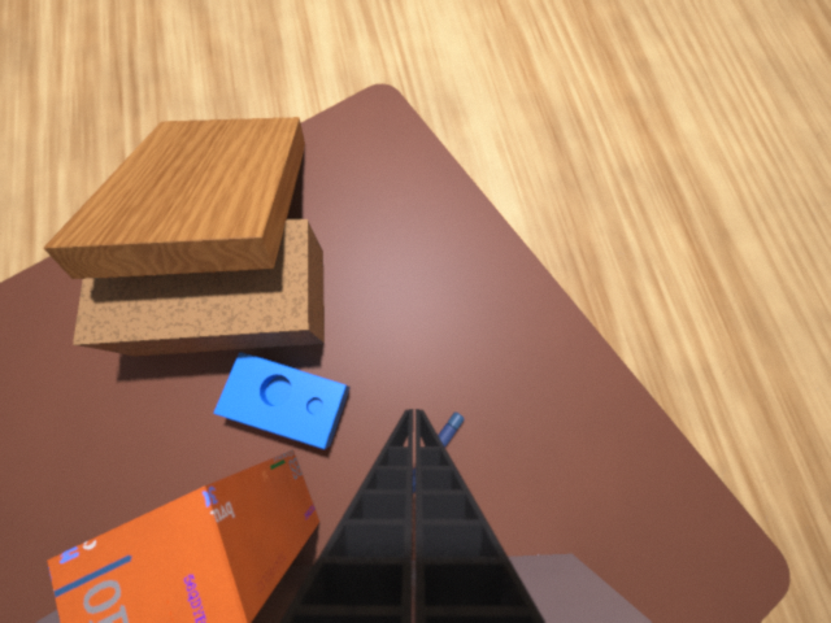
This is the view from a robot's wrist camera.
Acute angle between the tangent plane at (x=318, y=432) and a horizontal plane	0 deg
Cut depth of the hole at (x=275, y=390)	1 centimetre
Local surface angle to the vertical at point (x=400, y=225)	90 deg
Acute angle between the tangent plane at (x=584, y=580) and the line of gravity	0 deg
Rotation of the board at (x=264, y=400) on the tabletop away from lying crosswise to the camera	17 deg
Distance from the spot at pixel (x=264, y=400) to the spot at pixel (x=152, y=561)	10 centimetres
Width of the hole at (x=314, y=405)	1 centimetre
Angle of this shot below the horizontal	75 deg
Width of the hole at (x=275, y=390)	2 centimetres
